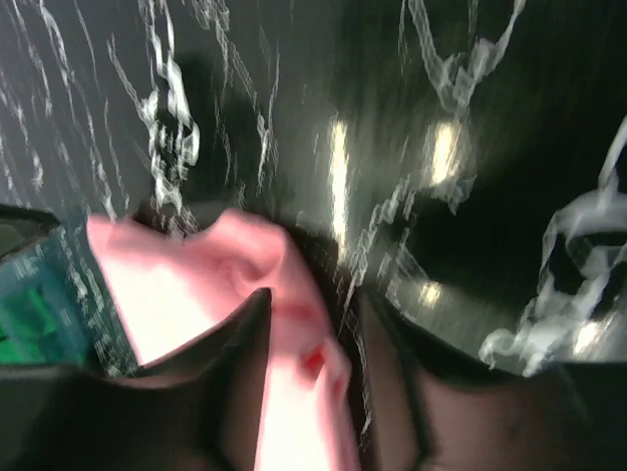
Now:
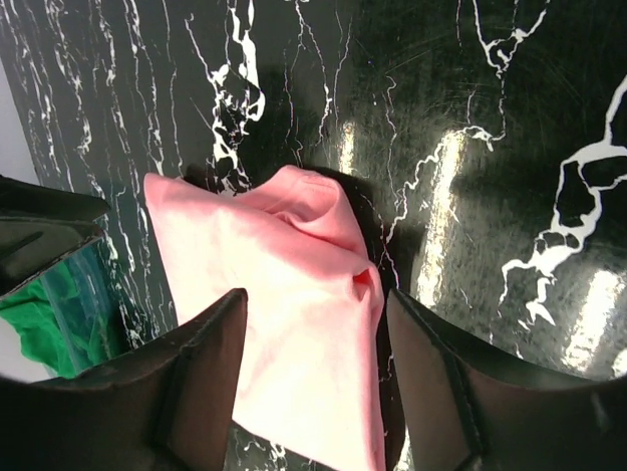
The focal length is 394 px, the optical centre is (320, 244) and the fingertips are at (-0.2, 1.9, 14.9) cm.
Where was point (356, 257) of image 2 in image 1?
[308, 327]
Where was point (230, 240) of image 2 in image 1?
[175, 297]
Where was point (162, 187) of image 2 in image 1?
[105, 232]
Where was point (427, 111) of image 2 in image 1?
[378, 147]
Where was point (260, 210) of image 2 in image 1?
[203, 265]
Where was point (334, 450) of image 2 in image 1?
out of view
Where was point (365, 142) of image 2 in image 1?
[312, 181]
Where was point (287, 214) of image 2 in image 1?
[232, 270]
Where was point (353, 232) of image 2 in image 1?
[306, 291]
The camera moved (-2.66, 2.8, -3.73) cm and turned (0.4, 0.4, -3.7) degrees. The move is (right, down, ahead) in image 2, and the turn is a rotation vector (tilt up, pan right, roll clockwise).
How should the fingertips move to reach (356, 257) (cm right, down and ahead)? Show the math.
Match in image 1: (308, 327)
Lens distortion: small
Corrected for the turn = (308, 327) rotated by (-0.4, -0.4, 3.7) degrees = (300, 329)
Shift in y = 329 - 257 = 72 px
Pixels from centre = 329 - 244 = 85 px
Depth = (focal length * move down - pixels from centre * move ahead) / shift = (394 * 2.8 - 85 * (-3.73)) / 72 = (1103.2 - (-317.05)) / 72 = 1420.25 / 72 = 19.7 cm
Right of the camera = (x - centre x) * depth / focal length = (356 - 320) * 19.7 / 394 = 1.8 cm
Down from the camera = (y - centre y) * depth / focal length = (257 - 244) * 19.7 / 394 = 0.6 cm
From the fingertips = (right, down, depth) - fingertips = (1.8, 0.6, 19.7) - (-0.2, 1.9, 14.9) = (2.0, -1.3, 4.8) cm
Is that point where the fingertips would close? no
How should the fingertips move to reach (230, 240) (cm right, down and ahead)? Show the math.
Match in image 1: (175, 297)
Lens distortion: small
Corrected for the turn = (175, 297) rotated by (-0.4, -0.4, 3.7) degrees = (169, 290)
Shift in x = 169 - 230 = -61 px
Pixels from centre = 169 - 320 = -151 px
Depth = (focal length * move right - pixels from centre * move ahead) / shift = (394 * (-2.66) - (-151) * (-3.73)) / (-61) = (-1048.04 - 563.23) / (-61) = -1611.27 / (-61) = 26.4 cm
Right of the camera = (x - centre x) * depth / focal length = (230 - 320) * 26.4 / 394 = -6.0 cm
Down from the camera = (y - centre y) * depth / focal length = (240 - 244) * 26.4 / 394 = -0.3 cm
From the fingertips = (right, down, depth) - fingertips = (-6.0, -0.3, 26.4) - (-0.2, 1.9, 14.9) = (-5.8, -2.2, 11.5) cm
Is that point where the fingertips would close? no
